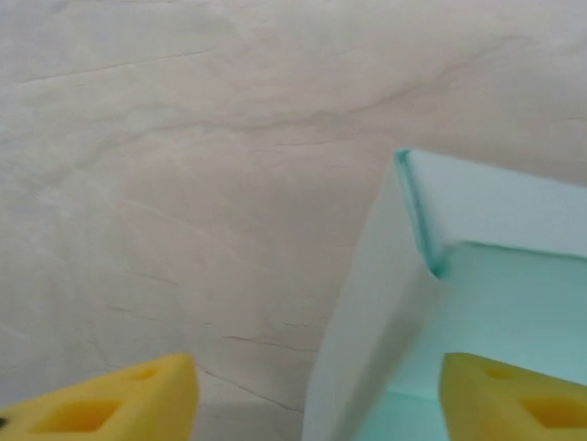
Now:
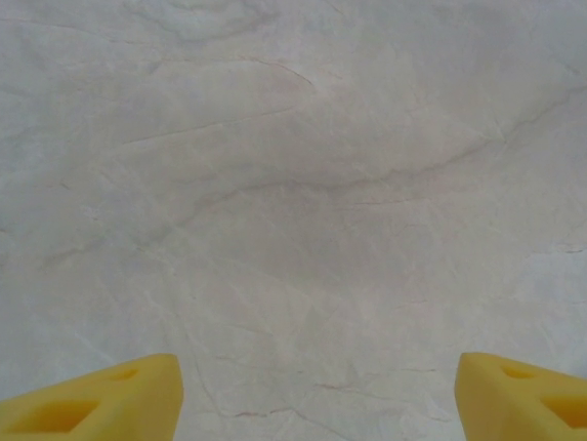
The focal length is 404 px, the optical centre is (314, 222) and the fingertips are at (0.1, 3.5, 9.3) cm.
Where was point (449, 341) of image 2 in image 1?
[377, 286]
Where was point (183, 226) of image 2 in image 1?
[83, 168]
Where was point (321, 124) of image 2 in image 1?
[242, 66]
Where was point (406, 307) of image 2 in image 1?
[330, 251]
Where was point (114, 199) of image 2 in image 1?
[4, 140]
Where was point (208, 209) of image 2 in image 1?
[113, 151]
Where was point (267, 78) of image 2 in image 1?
[186, 20]
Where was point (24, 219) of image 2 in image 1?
out of view
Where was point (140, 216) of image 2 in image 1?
[35, 158]
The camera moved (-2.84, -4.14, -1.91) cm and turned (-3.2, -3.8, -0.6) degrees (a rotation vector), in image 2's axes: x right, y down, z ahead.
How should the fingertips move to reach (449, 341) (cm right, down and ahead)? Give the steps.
Match in image 1: (377, 286)
Lens distortion: small
With the camera's turn undone = (377, 286) rotated by (3.2, 3.8, 0.6) degrees = (404, 264)
Disparity in y = 264 - 341 = -77 px
Pixels from centre = 264 - 222 = 42 px
Depth = (focal length * move down - pixels from centre * move ahead) / disparity = (404 * (-4.14) - 42 * (-1.91)) / (-77) = (-1672.56 - (-80.22)) / (-77) = -1592.34 / (-77) = 20.7 cm
Right of the camera = (x - centre x) * depth / focal length = (449 - 314) * 20.7 / 404 = 6.9 cm
Down from the camera = (y - centre y) * depth / focal length = (341 - 222) * 20.7 / 404 = 6.1 cm
From the fingertips = (right, down, depth) - fingertips = (6.9, 6.1, 20.7) - (0.1, 3.5, 9.3) = (6.8, 2.6, 11.4) cm
Is that point where the fingertips would close? no
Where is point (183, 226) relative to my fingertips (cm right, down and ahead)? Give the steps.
Match in image 1: (83, 168)
Lens distortion: small
With the camera's turn undone = (83, 168) rotated by (3.2, 3.8, 0.6) degrees = (116, 145)
Disparity in y = 145 - 226 = -81 px
Pixels from centre = 145 - 222 = -77 px
Depth = (focal length * move down - pixels from centre * move ahead) / disparity = (404 * (-4.14) - (-77) * (-1.91)) / (-81) = (-1672.56 - 147.07) / (-81) = -1819.63 / (-81) = 22.5 cm
Right of the camera = (x - centre x) * depth / focal length = (183 - 314) * 22.5 / 404 = -7.3 cm
Down from the camera = (y - centre y) * depth / focal length = (226 - 222) * 22.5 / 404 = 0.2 cm
From the fingertips = (right, down, depth) - fingertips = (-7.3, 0.2, 22.5) - (0.1, 3.5, 9.3) = (-7.4, -3.3, 13.2) cm
Is that point where the fingertips would close? no
